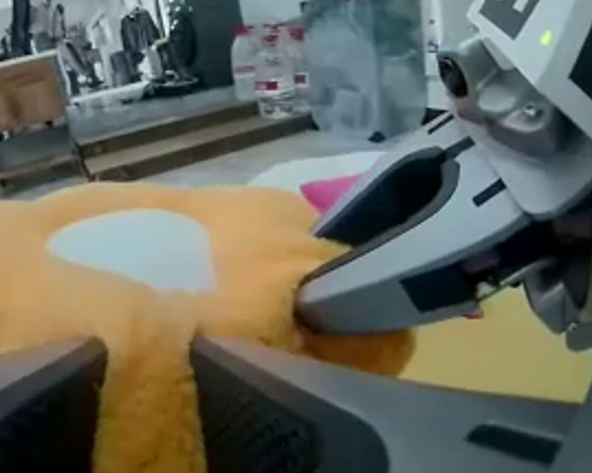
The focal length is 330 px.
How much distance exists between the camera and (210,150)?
1858 millimetres

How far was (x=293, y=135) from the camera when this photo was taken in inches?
86.52

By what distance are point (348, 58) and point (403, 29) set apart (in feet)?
1.208

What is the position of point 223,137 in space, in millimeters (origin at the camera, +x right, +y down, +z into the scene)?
(-408, -589, 1914)

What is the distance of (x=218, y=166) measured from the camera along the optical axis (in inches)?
69.05

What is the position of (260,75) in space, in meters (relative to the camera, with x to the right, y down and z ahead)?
(-0.177, -1.059, 2.087)

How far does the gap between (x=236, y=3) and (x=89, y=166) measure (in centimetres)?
205.1

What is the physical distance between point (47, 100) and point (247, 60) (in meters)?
1.437

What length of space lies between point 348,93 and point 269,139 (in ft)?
1.837

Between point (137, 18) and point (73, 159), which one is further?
point (137, 18)

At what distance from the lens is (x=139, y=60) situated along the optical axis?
218.77 inches

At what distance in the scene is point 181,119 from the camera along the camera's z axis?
1987mm

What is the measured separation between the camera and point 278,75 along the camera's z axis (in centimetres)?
209.2

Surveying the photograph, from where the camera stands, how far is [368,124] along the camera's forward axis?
75.80 inches

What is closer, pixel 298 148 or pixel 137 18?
pixel 298 148

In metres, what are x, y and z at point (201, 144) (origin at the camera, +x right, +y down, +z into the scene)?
(-0.521, -0.530, 1.820)

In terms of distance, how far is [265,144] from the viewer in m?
2.061

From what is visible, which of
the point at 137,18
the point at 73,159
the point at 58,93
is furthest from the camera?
the point at 137,18

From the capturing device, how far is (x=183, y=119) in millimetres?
1996

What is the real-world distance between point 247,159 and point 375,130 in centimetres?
73.8

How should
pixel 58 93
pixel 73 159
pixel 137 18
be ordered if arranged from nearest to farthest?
pixel 58 93, pixel 73 159, pixel 137 18

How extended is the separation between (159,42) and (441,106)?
293.6 cm
